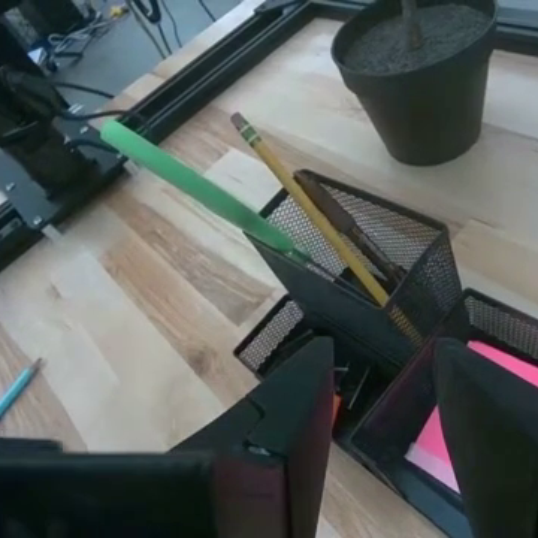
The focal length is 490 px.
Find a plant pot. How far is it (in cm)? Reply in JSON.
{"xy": [422, 103], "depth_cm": 34.1}
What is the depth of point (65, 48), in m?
3.396
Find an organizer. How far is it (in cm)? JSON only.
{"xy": [395, 328], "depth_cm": 23.0}
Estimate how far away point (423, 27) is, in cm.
36.5
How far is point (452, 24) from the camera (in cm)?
35.8
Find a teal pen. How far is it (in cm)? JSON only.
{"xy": [14, 393], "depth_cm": 38.6}
